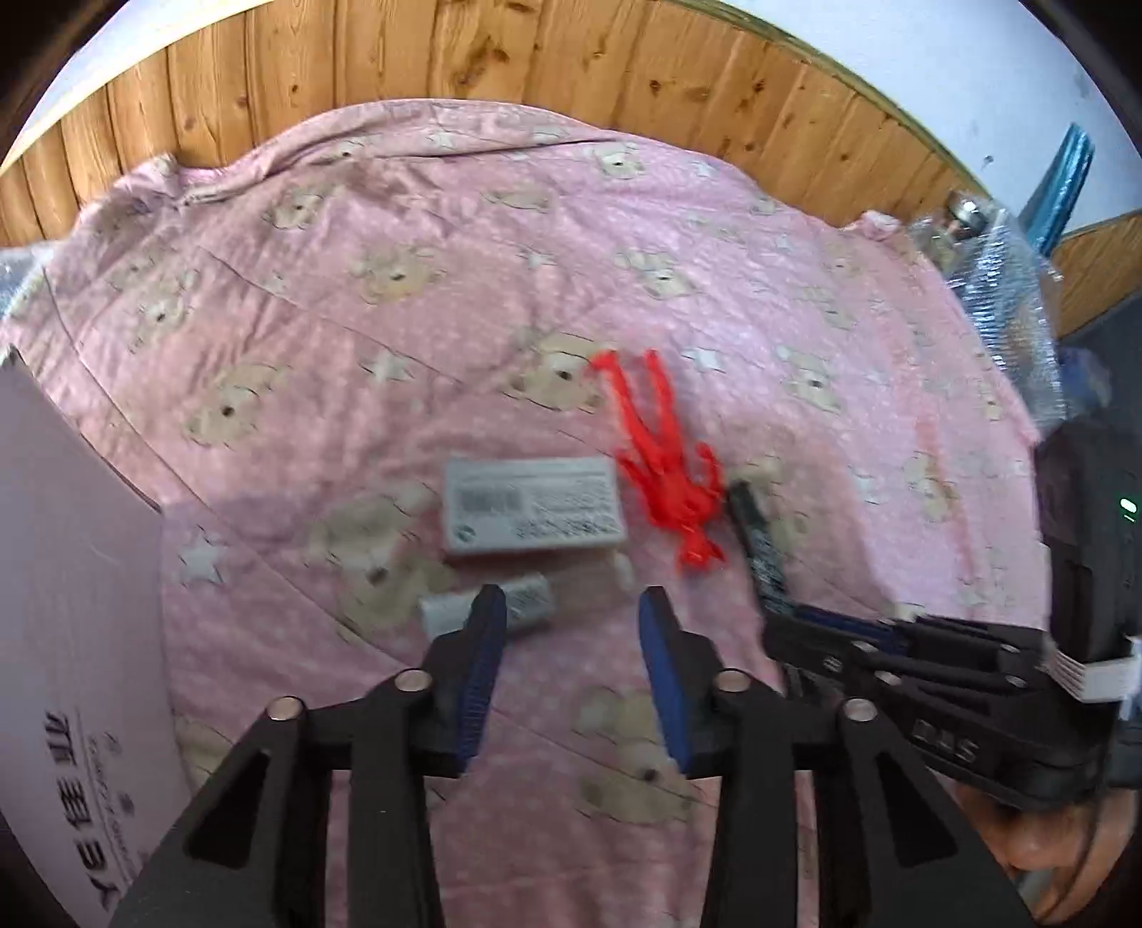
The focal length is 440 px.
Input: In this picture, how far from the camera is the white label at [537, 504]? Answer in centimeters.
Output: Depth: 17 cm.
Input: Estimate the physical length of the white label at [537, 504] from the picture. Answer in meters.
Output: It's about 0.07 m long.
